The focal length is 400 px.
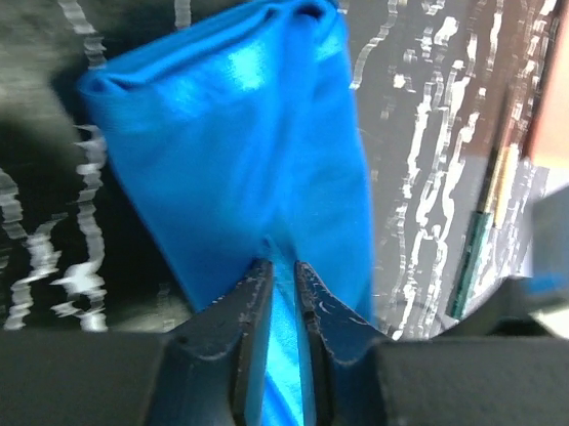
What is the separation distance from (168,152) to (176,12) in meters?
0.036

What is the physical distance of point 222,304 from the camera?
0.320 ft

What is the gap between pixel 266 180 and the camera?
0.135 metres

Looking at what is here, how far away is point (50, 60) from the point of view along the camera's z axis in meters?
0.087

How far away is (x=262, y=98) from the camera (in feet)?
0.406

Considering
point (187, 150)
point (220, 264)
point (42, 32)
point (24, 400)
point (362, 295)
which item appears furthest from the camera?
point (362, 295)

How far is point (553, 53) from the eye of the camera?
39.4 cm

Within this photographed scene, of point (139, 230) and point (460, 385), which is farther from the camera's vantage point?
point (139, 230)

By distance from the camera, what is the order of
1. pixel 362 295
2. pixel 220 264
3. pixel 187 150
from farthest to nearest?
1. pixel 362 295
2. pixel 220 264
3. pixel 187 150

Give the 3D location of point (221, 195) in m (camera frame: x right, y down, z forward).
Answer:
(-0.019, -0.006, 0.124)

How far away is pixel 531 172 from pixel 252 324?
511 mm

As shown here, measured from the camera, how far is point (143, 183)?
0.107 meters

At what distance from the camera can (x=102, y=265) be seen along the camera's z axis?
0.357 feet

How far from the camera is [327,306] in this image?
0.320 ft

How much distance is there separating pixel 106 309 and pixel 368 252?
12.2 centimetres

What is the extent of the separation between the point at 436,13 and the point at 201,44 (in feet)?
0.503

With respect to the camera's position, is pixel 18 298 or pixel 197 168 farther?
pixel 197 168

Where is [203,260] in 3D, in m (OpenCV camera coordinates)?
(-0.026, 0.016, 0.130)

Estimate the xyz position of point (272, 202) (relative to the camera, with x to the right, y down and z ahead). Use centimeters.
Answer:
(-0.4, -0.4, 14.0)

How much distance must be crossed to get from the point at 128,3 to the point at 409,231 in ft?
0.696

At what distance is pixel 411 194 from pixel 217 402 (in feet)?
0.702

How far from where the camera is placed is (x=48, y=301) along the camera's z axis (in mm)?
101

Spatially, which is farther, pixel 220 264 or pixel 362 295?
pixel 362 295
